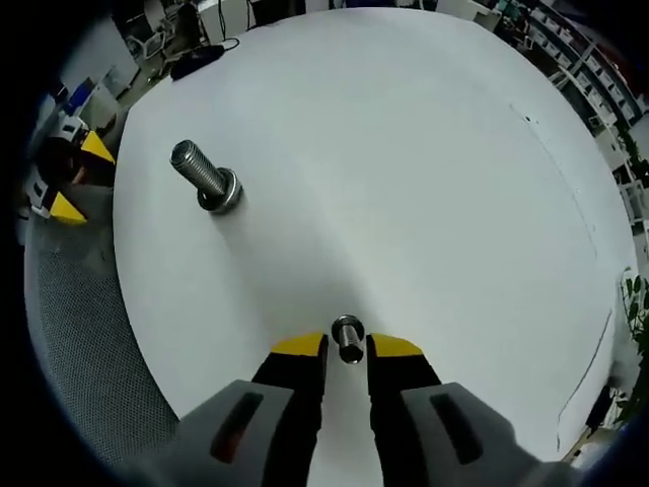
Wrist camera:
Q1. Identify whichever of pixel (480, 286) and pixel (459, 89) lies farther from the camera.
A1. Pixel (459, 89).

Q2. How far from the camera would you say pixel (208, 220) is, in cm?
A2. About 15.2 centimeters.

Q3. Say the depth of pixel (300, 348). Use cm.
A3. About 8.6 centimeters.

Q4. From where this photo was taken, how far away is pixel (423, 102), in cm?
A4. About 18.3 centimeters.

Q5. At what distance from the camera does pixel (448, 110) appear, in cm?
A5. About 18.1 centimeters.

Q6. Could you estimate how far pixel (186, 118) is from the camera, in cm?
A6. About 18.5 centimeters.

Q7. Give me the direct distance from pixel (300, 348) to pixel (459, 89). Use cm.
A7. About 32.5 centimeters.

